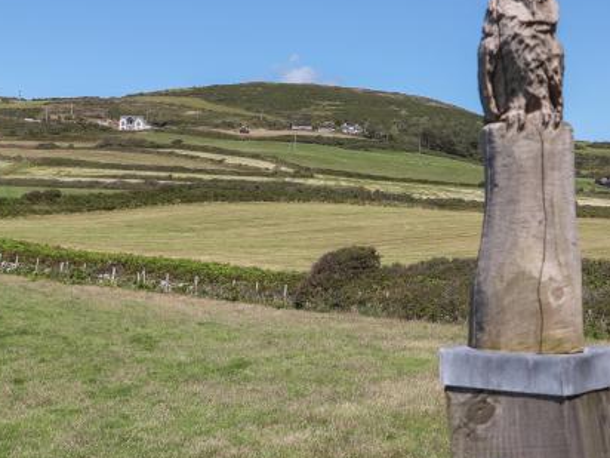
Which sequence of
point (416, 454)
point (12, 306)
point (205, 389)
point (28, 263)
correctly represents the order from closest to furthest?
point (416, 454) → point (205, 389) → point (12, 306) → point (28, 263)

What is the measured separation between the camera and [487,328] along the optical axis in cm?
313

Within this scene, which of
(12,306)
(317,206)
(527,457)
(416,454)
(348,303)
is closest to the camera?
(527,457)

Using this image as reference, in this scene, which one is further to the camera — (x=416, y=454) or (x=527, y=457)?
(x=416, y=454)

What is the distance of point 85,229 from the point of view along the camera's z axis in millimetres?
63295

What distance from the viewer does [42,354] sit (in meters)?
23.1

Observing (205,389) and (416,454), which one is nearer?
(416,454)

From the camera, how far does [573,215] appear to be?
10.4ft

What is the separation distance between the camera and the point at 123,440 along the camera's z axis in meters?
14.6

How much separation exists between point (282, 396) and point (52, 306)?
17.2m

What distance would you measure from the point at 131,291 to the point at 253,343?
17.7m

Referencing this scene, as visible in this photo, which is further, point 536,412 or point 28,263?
point 28,263

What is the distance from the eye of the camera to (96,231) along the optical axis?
6173 centimetres

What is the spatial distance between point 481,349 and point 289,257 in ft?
164

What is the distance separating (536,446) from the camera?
9.46 feet

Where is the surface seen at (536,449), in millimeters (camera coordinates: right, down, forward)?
(688, 655, 2882)

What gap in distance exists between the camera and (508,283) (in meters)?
3.12

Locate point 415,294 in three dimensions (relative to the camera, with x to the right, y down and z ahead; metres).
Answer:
(4.23, 2.50, 37.42)

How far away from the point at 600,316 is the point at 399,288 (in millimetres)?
8982

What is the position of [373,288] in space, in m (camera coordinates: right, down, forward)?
(2.85, 2.45, 40.43)

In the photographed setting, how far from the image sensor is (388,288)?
39.7 m

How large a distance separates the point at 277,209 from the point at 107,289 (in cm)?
3264

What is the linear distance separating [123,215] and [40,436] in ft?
186
